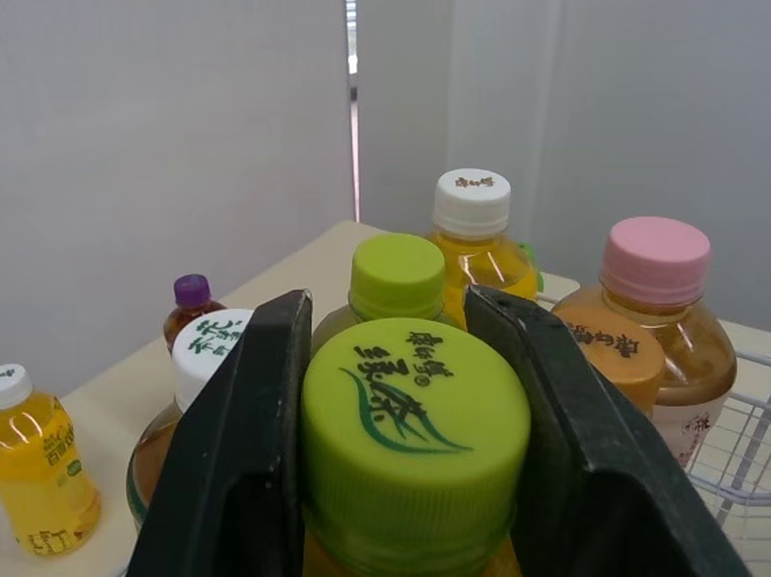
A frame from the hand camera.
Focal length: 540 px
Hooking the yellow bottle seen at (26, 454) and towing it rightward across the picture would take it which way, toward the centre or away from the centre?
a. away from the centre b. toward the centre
b
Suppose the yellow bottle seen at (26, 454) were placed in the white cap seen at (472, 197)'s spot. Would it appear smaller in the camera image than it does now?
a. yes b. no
b
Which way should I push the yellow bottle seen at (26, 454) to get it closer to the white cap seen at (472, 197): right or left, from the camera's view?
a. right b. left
a
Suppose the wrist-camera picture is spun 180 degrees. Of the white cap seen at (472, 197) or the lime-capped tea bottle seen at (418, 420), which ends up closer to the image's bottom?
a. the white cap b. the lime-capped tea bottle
a
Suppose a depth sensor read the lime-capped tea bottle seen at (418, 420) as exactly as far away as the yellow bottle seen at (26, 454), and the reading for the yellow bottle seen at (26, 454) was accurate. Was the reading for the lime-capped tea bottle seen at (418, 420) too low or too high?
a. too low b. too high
b
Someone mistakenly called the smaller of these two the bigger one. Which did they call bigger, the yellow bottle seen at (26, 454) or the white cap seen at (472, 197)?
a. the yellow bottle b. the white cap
b
